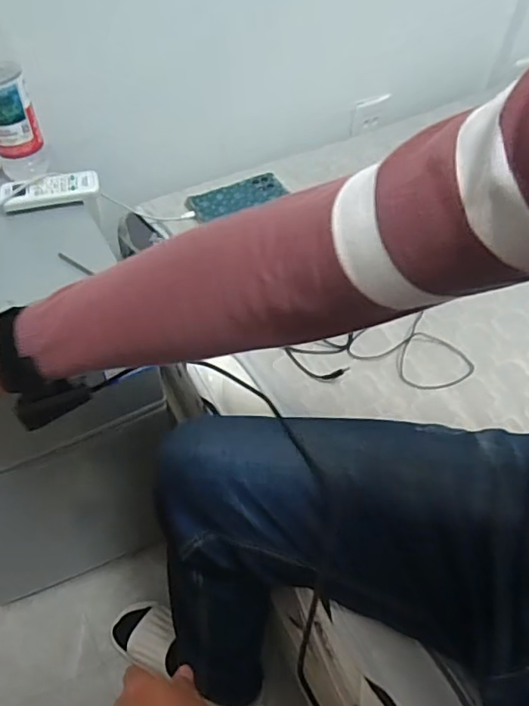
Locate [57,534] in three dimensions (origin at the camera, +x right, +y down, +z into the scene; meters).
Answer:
(-0.397, 0.349, 0.970)

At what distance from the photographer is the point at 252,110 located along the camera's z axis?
3.755 feet

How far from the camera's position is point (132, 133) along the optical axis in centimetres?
105.7

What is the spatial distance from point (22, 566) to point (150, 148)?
845 mm

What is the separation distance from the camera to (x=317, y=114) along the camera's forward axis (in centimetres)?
121.7

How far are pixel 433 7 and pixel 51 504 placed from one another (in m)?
1.158

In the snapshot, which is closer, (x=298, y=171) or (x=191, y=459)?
(x=191, y=459)

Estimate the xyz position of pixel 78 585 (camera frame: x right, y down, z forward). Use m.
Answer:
(-0.357, 0.448, 0.970)

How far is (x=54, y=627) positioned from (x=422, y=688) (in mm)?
710

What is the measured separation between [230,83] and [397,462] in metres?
0.815

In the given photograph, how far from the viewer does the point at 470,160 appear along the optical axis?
0.292 m

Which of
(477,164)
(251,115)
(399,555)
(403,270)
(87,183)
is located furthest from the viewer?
(251,115)

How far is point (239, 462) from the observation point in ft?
1.738

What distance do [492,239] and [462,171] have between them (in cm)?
3.6

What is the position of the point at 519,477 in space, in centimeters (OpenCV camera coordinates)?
(22.8, 11.8, 52.8)

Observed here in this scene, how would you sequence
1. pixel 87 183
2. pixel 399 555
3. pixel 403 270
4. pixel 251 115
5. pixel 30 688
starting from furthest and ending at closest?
1. pixel 251 115
2. pixel 30 688
3. pixel 87 183
4. pixel 399 555
5. pixel 403 270

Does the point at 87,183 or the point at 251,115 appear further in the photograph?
the point at 251,115

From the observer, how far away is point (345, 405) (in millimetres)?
708

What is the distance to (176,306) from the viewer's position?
0.395 m

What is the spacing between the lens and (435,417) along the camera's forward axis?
0.724 meters

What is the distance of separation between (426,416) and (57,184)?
0.558 metres

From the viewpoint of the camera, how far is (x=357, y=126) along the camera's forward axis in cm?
126.8
